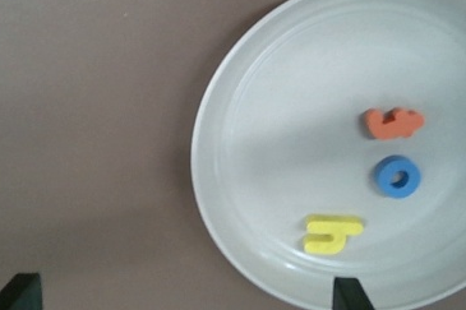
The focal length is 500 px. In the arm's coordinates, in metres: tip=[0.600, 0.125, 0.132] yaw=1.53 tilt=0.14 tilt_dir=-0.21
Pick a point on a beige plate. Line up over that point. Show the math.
Beige plate: pixel (247, 184)
Spot straight below the gripper: (207, 164)
Gap right in the image: about 0.022 m
Gap up in the image: about -0.016 m
Image right, in the arm's axes = (cos(yaw), sin(yaw)) = (cos(1.53), sin(1.53)) = (0.041, 0.999)
Image up, in the arm's axes = (-sin(yaw), cos(yaw)) = (-0.999, 0.041)
Move = gap right * image right + gap up * image up = 0.022 * (0.041, 0.999) + (-0.016) * (-0.999, 0.041) = (0.017, 0.021) m
New position = tip + move = (0.600, 0.125) + (0.017, 0.021) = (0.617, 0.146) m
Distance to move = sqrt(0.017^2 + 0.021^2) = 0.027 m
Lined up before moving (within 0.02 m)? 0.027 >= 0.02, so no
